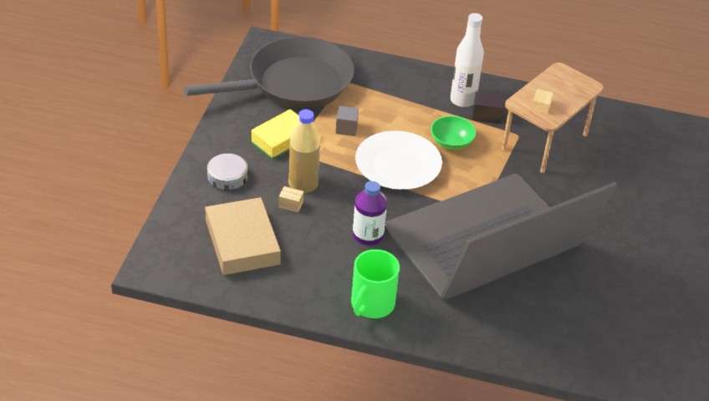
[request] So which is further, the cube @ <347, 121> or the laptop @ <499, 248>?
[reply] cube
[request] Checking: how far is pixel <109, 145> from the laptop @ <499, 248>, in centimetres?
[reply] 197
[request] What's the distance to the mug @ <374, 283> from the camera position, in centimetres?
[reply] 237
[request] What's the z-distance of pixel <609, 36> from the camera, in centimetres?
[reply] 463
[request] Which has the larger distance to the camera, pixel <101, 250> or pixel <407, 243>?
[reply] pixel <101, 250>
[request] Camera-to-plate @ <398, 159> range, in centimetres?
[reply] 277
